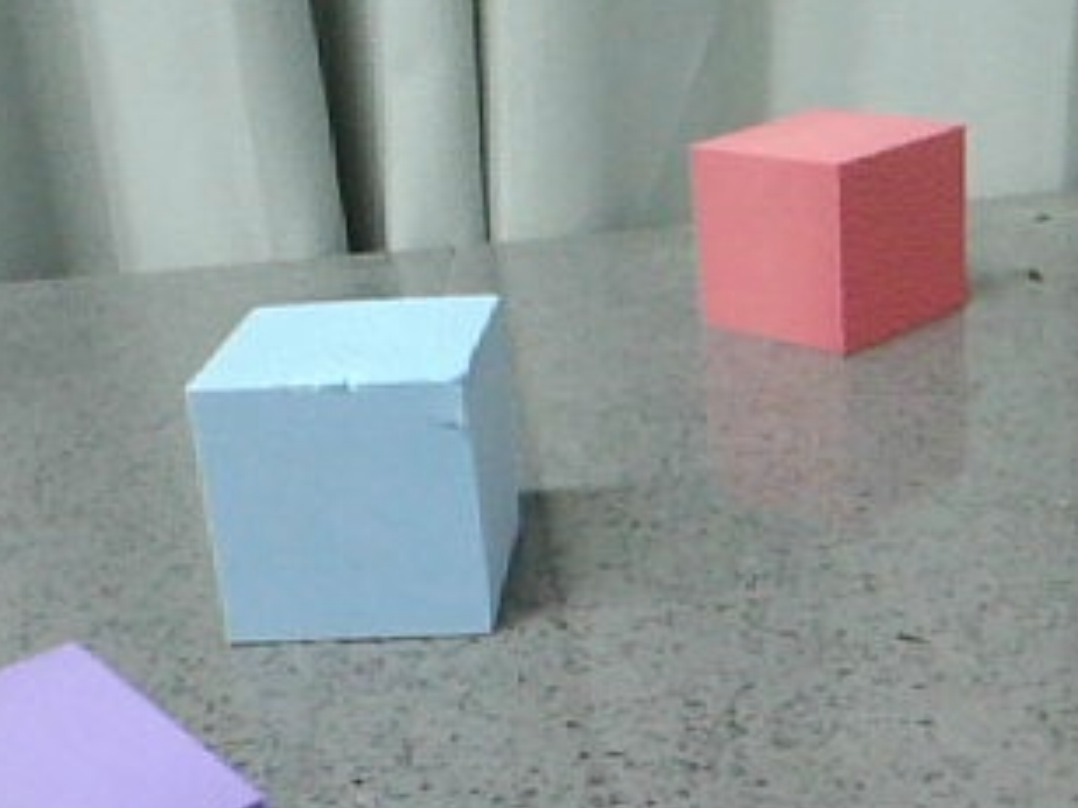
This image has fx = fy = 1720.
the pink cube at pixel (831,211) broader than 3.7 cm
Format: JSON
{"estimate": true}
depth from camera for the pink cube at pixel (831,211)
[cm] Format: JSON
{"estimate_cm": 51.2}
